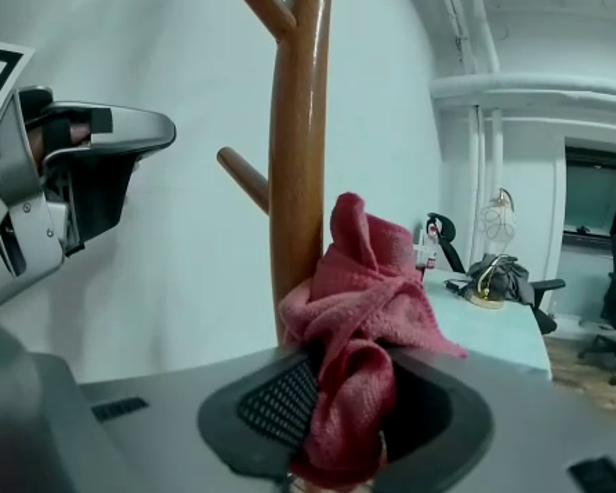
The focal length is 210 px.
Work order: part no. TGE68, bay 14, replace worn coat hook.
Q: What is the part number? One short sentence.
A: The part number is TGE68.
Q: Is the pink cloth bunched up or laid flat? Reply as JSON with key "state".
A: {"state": "bunched up"}
Q: Taking 7 centimeters as the threshold, is the pole near column 300, row 123 beyond it from the camera?
A: Yes.
Q: What is the depth separation between the spot at column 191, row 195 and the spot at column 432, row 102, the farther of the two? [centimetres] A rough figure will do.
A: About 91 centimeters.
Q: Straight-line distance, the spot at column 499, row 176 to the pole near column 300, row 123? [centimetres] A rough figure will do.
A: About 182 centimeters.
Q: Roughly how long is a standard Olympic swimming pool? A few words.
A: 50 metres long
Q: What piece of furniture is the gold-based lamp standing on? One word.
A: Table
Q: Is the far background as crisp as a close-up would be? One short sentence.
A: No, the background looks somewhat soft and lacks fine detail.
